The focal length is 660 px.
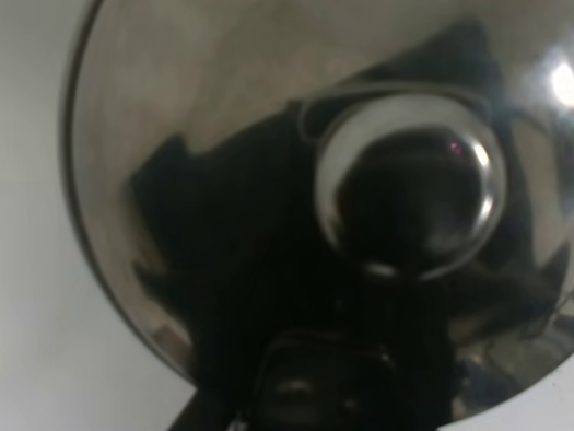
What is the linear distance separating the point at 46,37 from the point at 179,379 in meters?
0.11

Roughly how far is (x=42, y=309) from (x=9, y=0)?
9.0 centimetres

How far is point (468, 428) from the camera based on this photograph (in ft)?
0.70

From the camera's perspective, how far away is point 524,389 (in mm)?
181

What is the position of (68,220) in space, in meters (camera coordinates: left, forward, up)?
(0.065, 0.197, -0.001)

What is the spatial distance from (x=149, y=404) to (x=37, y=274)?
5.4cm

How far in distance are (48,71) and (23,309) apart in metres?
0.07

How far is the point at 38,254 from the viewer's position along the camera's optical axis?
7.84 inches

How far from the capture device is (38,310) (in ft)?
0.67

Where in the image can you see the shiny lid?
[233, 115]

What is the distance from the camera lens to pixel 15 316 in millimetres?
204

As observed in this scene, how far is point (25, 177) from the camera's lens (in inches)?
7.61

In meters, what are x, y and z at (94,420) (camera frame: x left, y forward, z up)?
(0.061, 0.212, -0.065)

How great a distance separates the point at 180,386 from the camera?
0.688ft

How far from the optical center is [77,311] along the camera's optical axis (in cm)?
20.3
